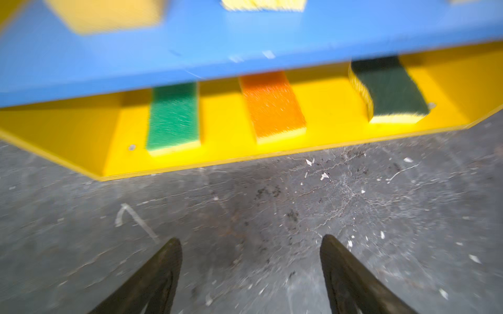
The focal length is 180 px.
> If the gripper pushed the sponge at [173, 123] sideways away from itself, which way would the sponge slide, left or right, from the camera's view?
left
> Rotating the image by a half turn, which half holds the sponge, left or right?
right
